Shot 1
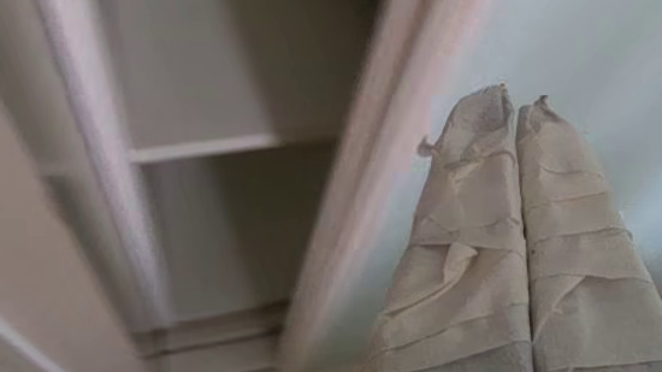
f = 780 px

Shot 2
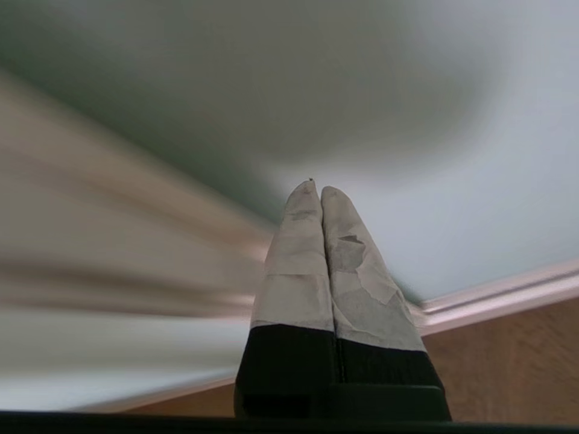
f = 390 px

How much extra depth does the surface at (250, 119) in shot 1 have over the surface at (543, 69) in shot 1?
That's about 19.4 centimetres.
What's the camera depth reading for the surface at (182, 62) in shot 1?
Its depth is about 54.5 centimetres.
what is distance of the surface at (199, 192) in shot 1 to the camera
Approximately 99.3 centimetres.
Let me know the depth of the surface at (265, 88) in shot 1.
Maybe 54.4 centimetres.
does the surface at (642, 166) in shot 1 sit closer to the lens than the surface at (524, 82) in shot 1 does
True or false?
false
